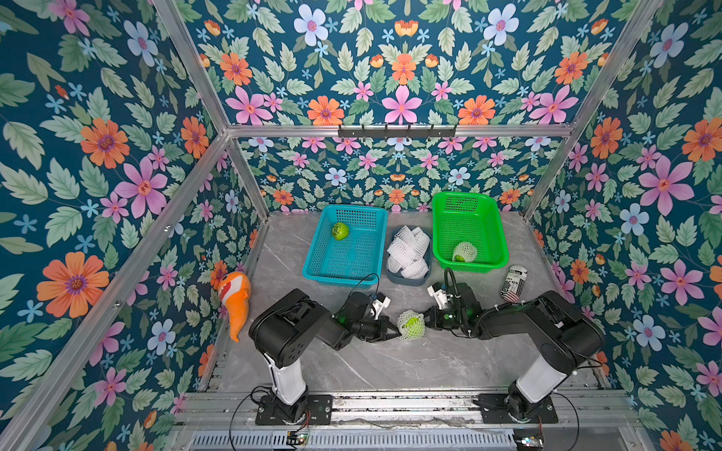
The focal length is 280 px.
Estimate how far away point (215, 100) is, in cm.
86.7
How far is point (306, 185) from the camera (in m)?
1.145
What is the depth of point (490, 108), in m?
0.905
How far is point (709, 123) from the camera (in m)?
0.576
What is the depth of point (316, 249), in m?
1.010
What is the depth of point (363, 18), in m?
0.713
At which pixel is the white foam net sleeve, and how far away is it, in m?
(469, 252), 0.999 m
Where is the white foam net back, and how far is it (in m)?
(407, 250), 1.028 m
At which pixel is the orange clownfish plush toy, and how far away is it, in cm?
(235, 289), 90.4 cm
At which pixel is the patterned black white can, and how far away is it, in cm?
(515, 275), 99.0 cm
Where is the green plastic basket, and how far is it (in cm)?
(468, 235), 113.7 cm
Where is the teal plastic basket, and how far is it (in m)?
(358, 258), 1.066 m
